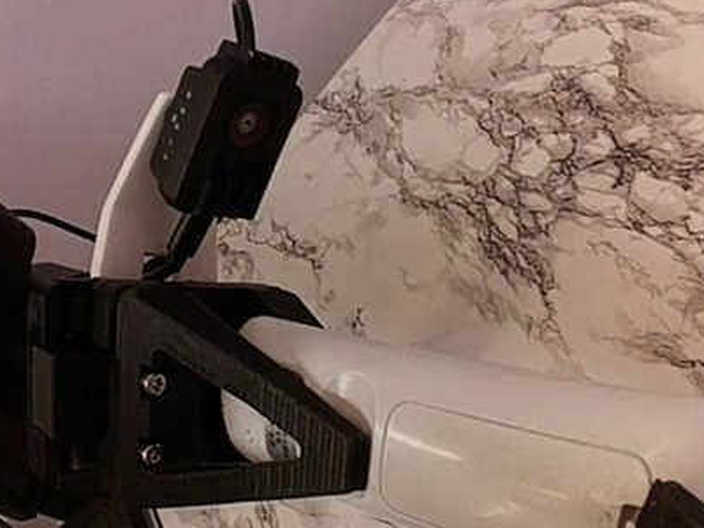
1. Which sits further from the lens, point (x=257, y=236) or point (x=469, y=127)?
Point (x=257, y=236).
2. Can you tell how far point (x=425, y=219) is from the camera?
About 39.8 cm.
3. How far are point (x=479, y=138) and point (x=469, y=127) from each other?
About 1.7 cm.
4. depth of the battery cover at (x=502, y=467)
About 11.5 cm.
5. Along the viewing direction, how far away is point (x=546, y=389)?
About 12.0 cm.
